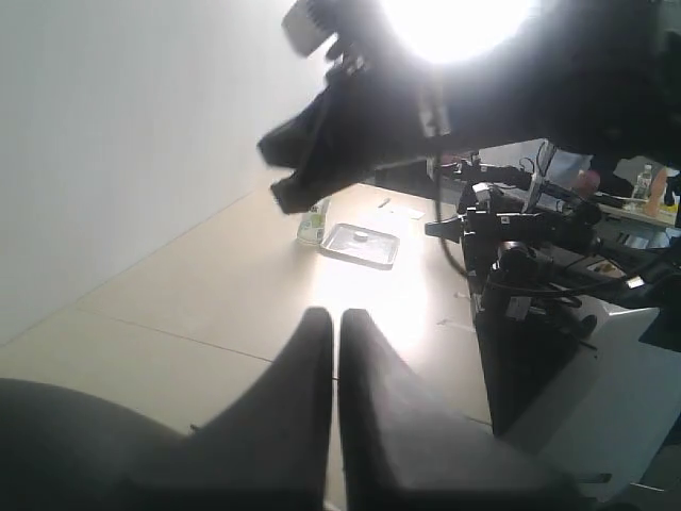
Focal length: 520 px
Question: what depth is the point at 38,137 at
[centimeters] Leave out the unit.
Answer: 61.0

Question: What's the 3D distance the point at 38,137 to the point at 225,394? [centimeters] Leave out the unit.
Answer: 37.2

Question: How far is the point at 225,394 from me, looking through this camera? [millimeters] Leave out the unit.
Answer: 646

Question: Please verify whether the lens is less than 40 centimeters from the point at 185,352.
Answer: no

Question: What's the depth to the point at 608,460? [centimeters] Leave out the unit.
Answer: 117.9

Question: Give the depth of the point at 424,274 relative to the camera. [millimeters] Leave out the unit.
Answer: 1064

